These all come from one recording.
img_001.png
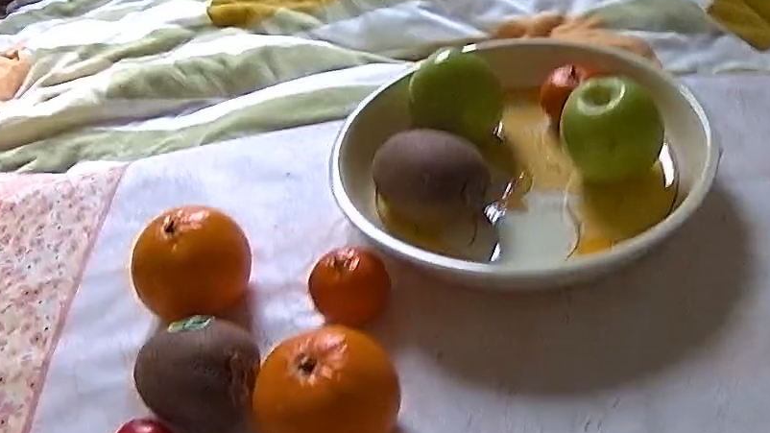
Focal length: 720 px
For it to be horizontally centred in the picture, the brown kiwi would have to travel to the right.
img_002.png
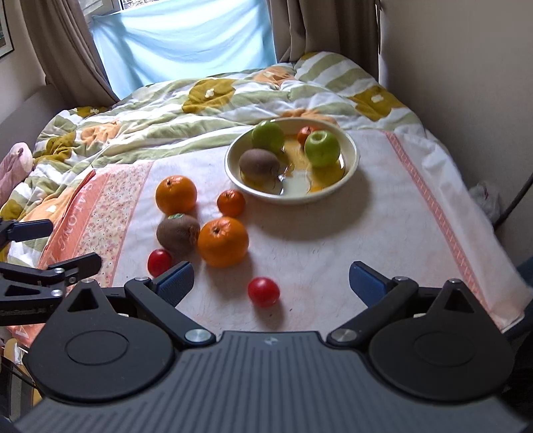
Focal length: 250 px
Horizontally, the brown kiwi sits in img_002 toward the left.
